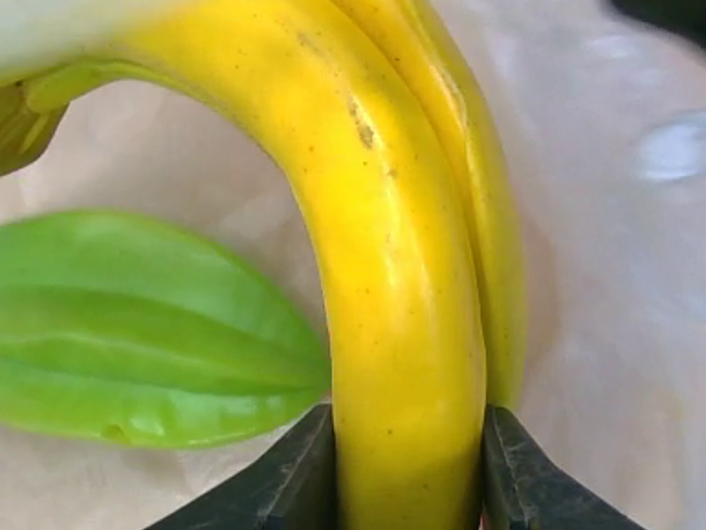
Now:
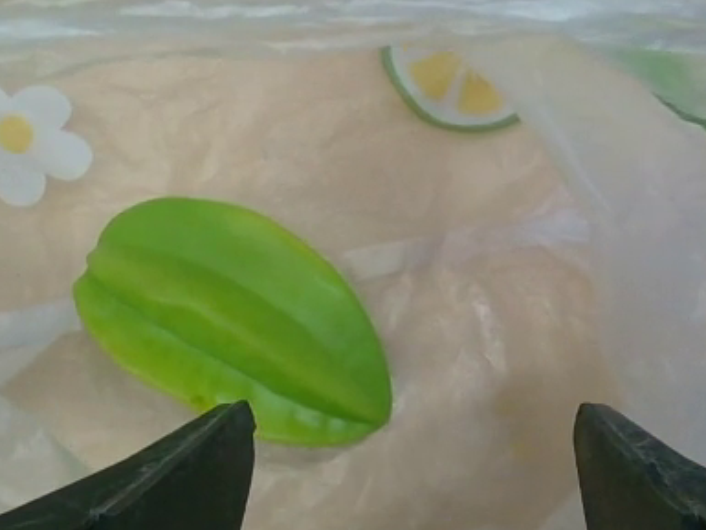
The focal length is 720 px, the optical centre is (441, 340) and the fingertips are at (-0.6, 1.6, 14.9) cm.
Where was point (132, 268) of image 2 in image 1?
out of view
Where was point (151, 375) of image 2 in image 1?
[50, 423]
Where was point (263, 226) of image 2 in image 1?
[117, 222]
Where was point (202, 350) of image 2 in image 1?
[101, 377]
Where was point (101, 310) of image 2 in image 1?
out of view
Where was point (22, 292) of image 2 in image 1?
out of view
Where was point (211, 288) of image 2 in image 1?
[79, 308]
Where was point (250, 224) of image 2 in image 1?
[101, 225]
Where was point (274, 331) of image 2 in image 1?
[162, 328]
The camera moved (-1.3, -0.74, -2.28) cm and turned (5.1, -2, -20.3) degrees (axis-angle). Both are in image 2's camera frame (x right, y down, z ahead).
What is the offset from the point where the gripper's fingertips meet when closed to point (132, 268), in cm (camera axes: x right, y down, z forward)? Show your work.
In image 1: out of view, so can't triangulate
Estimated depth: about 19.8 cm
Right of the camera = (x - centre x) * depth / focal length = (132 - 441) * 19.8 / 720 = -8.5 cm
Down from the camera = (y - centre y) * depth / focal length = (268 - 340) * 19.8 / 720 = -2.0 cm
From the fingertips = (right, down, depth) - fingertips = (-8.5, -2.0, 19.8) - (-0.6, 1.6, 14.9) = (-7.9, -3.6, 4.9) cm
Between the fingers? no
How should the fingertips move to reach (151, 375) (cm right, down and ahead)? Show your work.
In image 1: (50, 423)
Lens distortion: small
With the camera's turn undone = (50, 423) rotated by (-5.1, 2, 20.3) degrees = (64, 350)
Shift in x = 64 - 151 = -87 px
Pixels from centre = 64 - 441 = -377 px
Depth = (focal length * move right - pixels from centre * move ahead) / shift = (720 * (-1.3) - (-377) * (-2.28)) / (-87) = (-936 - 859.56) / (-87) = -1795.56 / (-87) = 20.6 cm
Right of the camera = (x - centre x) * depth / focal length = (151 - 441) * 20.6 / 720 = -8.3 cm
Down from the camera = (y - centre y) * depth / focal length = (375 - 340) * 20.6 / 720 = 1.0 cm
From the fingertips = (right, down, depth) - fingertips = (-8.3, 1.0, 20.6) - (-0.6, 1.6, 14.9) = (-7.7, -0.6, 5.7) cm
Between the fingers? no
